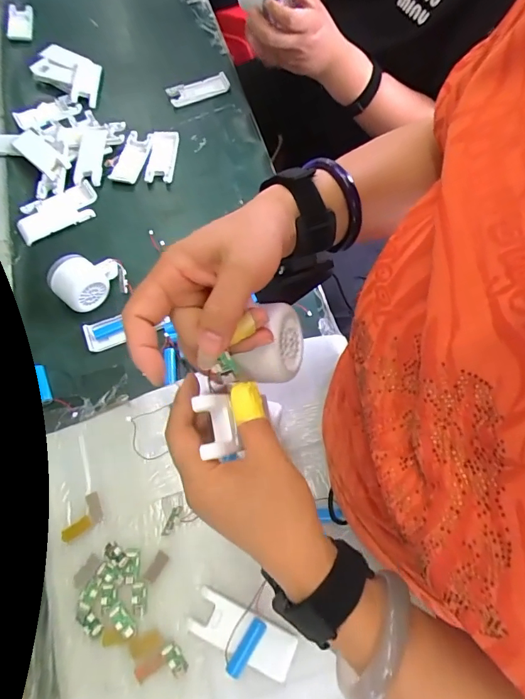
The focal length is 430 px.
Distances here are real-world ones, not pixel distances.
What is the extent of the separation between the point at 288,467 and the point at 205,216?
481mm

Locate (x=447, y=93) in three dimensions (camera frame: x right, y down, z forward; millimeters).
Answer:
(125, -173, 293)

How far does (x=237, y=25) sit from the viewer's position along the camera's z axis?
129.3 cm

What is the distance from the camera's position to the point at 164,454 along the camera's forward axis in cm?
48.8

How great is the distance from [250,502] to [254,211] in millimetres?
181

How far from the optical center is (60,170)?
0.660 metres

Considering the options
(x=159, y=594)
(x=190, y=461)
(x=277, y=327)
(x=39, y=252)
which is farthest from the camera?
(x=39, y=252)

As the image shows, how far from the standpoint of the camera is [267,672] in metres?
0.398

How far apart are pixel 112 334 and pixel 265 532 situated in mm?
383

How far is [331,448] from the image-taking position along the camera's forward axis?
369mm

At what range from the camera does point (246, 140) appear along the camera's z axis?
69.9cm

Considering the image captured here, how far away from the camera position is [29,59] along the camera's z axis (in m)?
0.802

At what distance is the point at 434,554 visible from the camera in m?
0.211

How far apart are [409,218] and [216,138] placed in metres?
0.545

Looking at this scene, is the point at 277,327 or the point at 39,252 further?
the point at 39,252

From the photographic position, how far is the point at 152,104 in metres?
0.801

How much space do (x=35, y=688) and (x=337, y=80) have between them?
0.861m

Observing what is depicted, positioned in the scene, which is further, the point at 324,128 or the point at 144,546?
the point at 324,128

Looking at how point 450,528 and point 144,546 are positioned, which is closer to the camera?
point 450,528

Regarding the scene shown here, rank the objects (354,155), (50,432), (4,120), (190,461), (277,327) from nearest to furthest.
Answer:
(190,461) → (277,327) → (354,155) → (50,432) → (4,120)

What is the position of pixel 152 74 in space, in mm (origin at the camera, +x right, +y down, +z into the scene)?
(-201, -502, 790)

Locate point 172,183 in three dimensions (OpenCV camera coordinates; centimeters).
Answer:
(-13.9, -25.6, 66.8)

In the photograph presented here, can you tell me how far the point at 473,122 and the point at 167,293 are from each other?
0.180 meters
